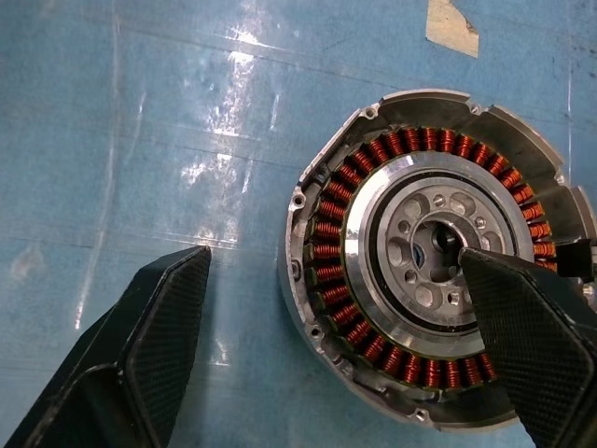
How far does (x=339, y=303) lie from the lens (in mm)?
103

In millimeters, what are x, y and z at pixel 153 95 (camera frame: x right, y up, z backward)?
(-49, 45, -127)

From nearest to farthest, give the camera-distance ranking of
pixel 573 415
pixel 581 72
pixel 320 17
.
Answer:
1. pixel 573 415
2. pixel 320 17
3. pixel 581 72

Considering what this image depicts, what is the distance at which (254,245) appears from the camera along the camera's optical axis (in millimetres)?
123

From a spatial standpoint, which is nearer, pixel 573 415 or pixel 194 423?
pixel 573 415

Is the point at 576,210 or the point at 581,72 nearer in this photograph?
the point at 576,210

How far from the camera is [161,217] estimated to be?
0.392 ft

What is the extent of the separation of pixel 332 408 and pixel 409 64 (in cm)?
13.6

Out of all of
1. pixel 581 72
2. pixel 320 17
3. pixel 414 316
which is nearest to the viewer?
pixel 414 316

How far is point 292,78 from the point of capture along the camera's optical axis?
0.14 metres

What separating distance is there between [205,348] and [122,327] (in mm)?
55

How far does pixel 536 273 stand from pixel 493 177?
0.05m

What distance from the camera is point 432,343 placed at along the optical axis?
0.10 meters

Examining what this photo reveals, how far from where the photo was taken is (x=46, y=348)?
10.5 centimetres

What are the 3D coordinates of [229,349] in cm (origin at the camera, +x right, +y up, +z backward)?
(-2.0, -3.9, -11.5)

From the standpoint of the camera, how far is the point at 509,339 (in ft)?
0.26

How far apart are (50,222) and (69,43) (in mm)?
63

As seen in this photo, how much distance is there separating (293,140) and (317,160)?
3.5cm

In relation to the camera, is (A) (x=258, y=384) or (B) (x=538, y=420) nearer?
(B) (x=538, y=420)

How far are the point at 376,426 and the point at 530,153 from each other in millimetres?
100

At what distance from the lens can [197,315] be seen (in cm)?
8.9

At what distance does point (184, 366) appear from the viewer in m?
0.08

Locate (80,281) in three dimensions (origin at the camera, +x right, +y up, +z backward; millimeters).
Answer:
(-64, -17, -110)
